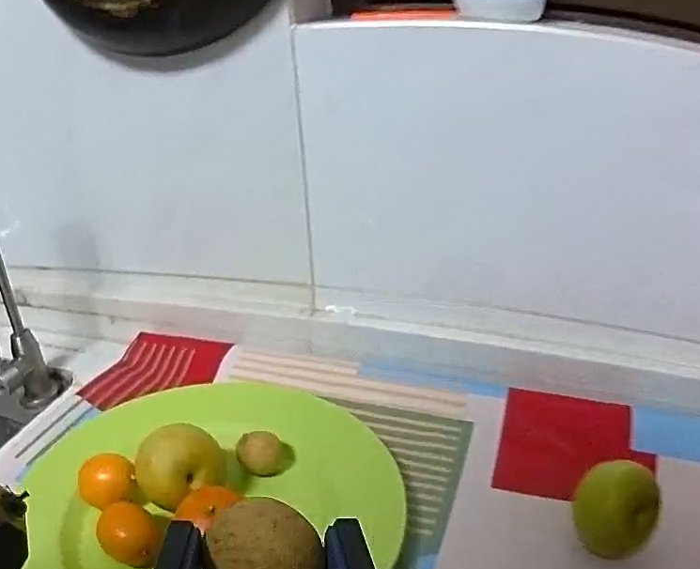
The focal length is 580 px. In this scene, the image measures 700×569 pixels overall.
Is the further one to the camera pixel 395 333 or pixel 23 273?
pixel 23 273

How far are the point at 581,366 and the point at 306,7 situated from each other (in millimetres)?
298

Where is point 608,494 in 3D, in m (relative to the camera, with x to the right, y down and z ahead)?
(0.131, 0.096, 0.252)

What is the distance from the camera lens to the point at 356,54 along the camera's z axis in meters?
0.35

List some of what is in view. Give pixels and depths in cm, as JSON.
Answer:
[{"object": "green apple", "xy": [616, 507], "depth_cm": 24.7}, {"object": "brown round fruit", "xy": [264, 559], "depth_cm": 10.3}]

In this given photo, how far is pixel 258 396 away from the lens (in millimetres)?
370

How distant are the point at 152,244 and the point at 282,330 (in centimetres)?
13.1

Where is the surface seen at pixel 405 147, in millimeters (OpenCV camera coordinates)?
(37, -87, 363)

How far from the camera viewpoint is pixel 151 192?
432mm

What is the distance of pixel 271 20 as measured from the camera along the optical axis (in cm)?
34.9

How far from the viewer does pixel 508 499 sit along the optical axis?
303 millimetres

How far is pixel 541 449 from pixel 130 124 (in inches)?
14.54

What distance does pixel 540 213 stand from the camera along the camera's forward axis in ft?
1.16

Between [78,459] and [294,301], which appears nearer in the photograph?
[78,459]

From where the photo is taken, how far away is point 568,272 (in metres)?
0.36

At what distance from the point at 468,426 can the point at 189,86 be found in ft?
0.97
